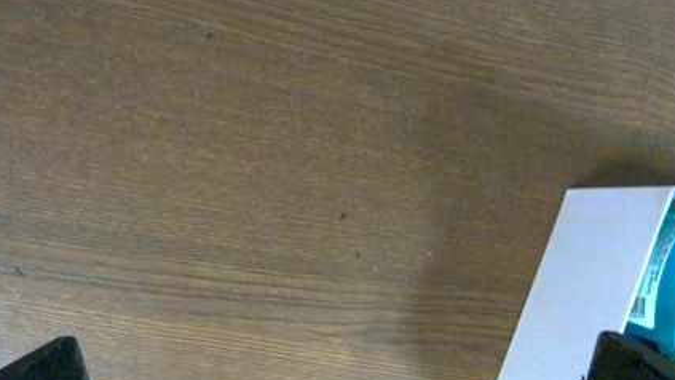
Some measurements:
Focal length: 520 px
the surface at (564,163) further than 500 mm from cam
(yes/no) No.
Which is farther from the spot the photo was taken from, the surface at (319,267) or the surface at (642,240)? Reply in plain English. The more distant is the surface at (319,267).
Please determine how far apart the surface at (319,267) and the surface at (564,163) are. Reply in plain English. Somewhere around 176 mm.
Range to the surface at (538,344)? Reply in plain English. 312 mm from the camera.
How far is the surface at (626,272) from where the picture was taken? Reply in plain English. Roughly 256 mm from the viewpoint.
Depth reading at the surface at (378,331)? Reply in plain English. Looks like 326 mm.
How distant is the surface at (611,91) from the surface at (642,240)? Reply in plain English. About 138 mm, straight-line.
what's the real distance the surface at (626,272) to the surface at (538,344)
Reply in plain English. The distance is about 79 mm.
